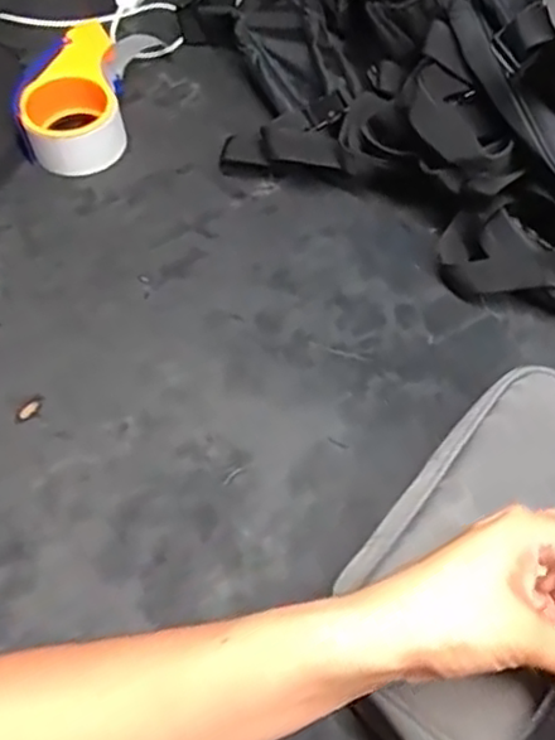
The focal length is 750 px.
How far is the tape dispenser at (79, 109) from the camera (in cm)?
71.3
